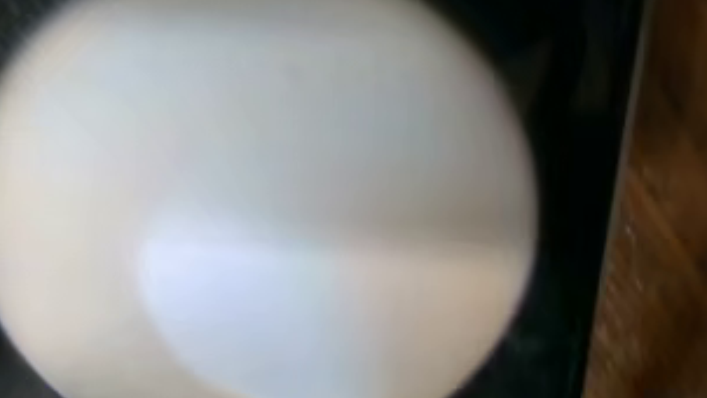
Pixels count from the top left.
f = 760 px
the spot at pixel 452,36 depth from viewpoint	7.7 cm.
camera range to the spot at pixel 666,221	9.2 cm.
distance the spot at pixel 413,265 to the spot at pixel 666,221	3.1 cm.
